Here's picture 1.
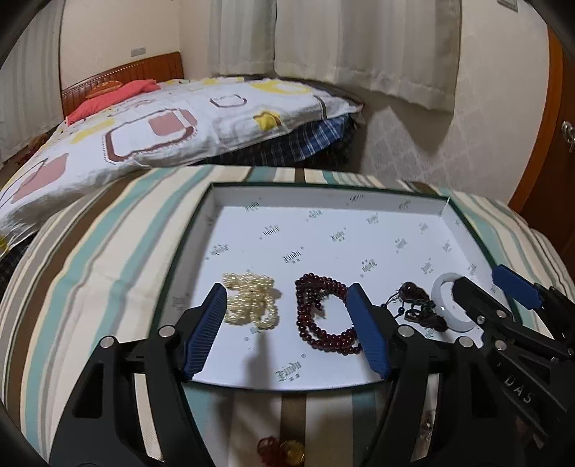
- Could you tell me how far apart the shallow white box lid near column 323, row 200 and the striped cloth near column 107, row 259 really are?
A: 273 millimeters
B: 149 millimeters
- A
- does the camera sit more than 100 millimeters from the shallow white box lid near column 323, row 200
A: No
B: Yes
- B
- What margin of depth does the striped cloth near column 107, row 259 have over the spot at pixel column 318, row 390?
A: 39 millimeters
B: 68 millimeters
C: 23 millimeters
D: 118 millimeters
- B
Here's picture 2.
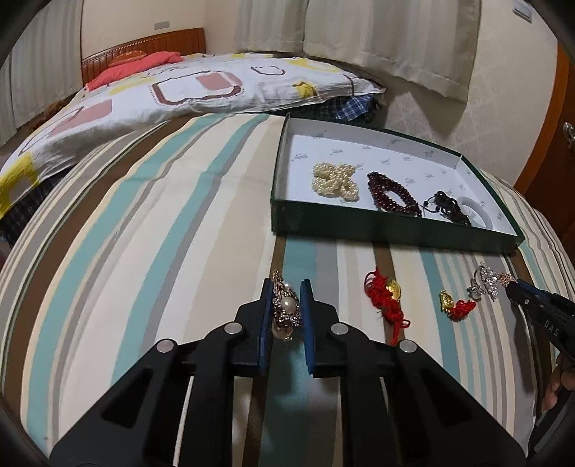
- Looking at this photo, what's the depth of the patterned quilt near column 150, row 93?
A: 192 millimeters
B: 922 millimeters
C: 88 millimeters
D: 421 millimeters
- D
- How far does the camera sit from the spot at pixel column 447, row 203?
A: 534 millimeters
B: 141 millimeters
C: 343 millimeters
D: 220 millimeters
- D
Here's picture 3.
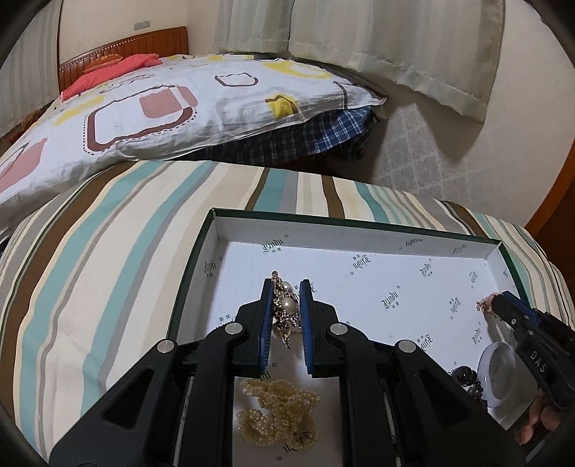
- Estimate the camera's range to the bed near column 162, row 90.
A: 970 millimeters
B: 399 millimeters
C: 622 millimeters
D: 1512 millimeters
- B
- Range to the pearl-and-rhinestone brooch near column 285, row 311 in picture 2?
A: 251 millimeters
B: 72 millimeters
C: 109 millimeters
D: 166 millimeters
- C
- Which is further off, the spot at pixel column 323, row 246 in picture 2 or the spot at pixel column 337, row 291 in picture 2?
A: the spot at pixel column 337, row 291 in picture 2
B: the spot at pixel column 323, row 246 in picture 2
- B
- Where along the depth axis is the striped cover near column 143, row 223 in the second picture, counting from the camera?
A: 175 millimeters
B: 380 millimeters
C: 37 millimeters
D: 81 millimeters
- A
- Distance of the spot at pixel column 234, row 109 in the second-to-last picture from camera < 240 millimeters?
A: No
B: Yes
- A
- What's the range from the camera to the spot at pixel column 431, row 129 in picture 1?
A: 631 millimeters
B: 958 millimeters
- A
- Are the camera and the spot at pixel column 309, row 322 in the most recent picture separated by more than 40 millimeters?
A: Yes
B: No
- A
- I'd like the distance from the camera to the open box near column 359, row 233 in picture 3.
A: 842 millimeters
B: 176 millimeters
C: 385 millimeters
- B
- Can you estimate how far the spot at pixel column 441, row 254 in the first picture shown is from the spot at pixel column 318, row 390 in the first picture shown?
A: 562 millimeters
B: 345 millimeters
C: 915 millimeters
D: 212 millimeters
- D
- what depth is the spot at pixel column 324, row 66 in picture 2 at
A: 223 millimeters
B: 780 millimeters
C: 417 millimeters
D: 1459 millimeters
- B
